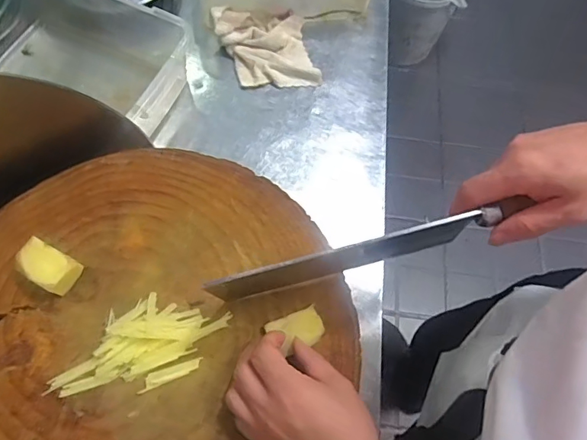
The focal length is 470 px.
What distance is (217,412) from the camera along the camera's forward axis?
442 millimetres

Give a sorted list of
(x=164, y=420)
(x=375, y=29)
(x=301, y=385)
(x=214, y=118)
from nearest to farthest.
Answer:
1. (x=301, y=385)
2. (x=164, y=420)
3. (x=214, y=118)
4. (x=375, y=29)

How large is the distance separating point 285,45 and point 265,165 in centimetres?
20.4

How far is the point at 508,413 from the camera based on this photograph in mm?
323

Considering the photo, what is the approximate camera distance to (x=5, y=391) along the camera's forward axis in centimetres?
43.0

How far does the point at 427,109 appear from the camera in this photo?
171.9cm

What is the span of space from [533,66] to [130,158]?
7.123 feet

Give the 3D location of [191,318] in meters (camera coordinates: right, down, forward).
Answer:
(-0.100, 0.094, 0.462)

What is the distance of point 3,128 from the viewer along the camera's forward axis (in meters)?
0.478

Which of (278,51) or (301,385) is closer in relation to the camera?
(301,385)

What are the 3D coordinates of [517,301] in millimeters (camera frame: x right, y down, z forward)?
(245, 87, 531)

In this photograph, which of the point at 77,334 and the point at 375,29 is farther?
the point at 375,29

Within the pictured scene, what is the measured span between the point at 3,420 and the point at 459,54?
217.3 centimetres

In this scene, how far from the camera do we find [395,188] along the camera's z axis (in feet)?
4.903

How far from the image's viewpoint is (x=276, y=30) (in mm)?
715

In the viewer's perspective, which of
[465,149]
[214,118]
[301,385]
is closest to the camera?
[301,385]

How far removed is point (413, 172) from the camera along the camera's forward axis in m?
1.507

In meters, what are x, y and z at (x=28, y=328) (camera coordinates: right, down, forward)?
(-0.254, 0.102, 0.452)

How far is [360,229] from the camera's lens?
2.207 ft

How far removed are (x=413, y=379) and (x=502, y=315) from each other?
2.206ft

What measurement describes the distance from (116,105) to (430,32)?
1187mm

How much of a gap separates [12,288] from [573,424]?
0.473 meters

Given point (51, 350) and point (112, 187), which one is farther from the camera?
point (112, 187)
